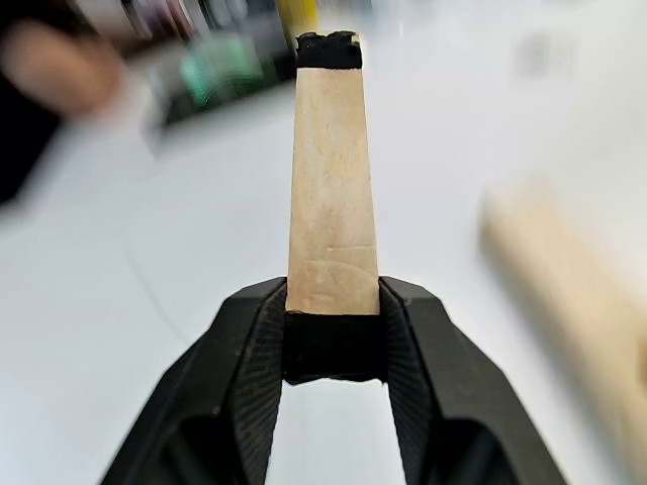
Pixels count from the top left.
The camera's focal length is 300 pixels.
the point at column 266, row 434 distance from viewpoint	70mm
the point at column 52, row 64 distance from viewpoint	474mm
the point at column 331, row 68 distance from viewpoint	120mm
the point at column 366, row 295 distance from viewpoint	88mm
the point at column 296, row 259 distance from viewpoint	94mm
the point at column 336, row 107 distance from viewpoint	114mm
